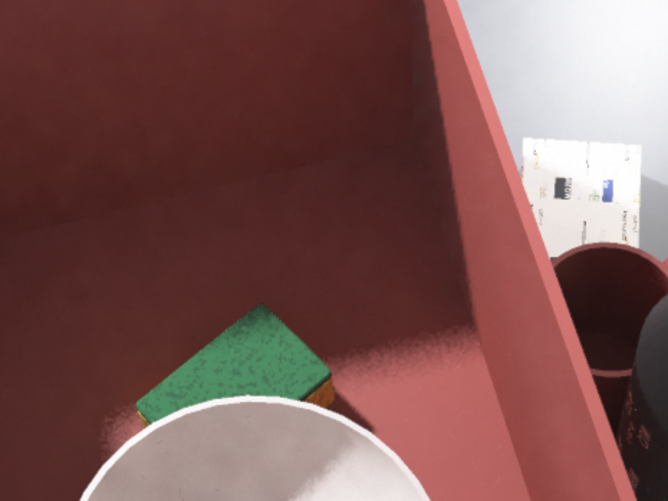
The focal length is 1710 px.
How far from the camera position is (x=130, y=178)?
0.988 m

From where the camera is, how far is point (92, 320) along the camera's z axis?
3.209 ft

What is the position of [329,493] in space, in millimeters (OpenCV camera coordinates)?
(-2, 123, 864)

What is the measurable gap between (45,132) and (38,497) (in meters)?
0.200

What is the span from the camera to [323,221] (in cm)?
100.2

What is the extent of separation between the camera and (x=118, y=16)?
0.860m

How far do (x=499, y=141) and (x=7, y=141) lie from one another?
299 millimetres

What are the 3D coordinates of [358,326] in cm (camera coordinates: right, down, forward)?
(1.4, 4.3, 96.7)

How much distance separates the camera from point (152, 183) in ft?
3.273

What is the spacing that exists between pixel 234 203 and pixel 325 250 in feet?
0.209

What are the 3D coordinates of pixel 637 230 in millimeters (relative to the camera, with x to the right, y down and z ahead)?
(168, -11, 958)

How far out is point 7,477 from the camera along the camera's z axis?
933 millimetres

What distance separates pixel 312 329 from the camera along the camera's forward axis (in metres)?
0.968

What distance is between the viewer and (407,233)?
3.266ft

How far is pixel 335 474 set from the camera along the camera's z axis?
86.0 cm
